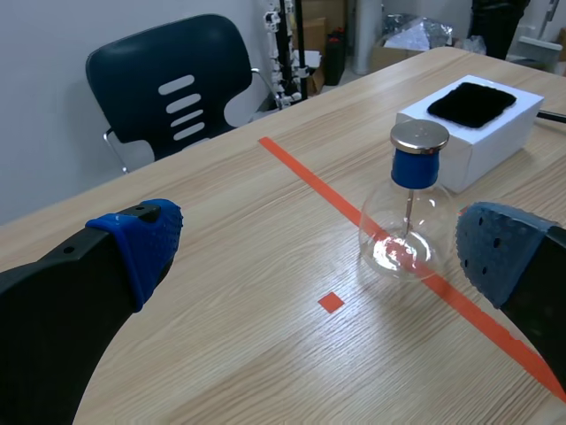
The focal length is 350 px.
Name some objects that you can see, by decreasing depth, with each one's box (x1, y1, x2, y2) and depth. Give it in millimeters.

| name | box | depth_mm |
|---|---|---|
| cardboard box | [307, 63, 325, 97] | 2250 |
| cardboard box | [293, 18, 328, 57] | 2208 |
| cardboard box | [371, 42, 422, 72] | 2189 |
| clear plastic bag | [382, 13, 453, 50] | 2164 |
| clear plastic bag | [455, 35, 486, 55] | 2133 |
| dark blue chair | [86, 15, 261, 173] | 964 |
| white box | [396, 75, 544, 193] | 405 |
| clear glass bottle | [359, 120, 456, 282] | 316 |

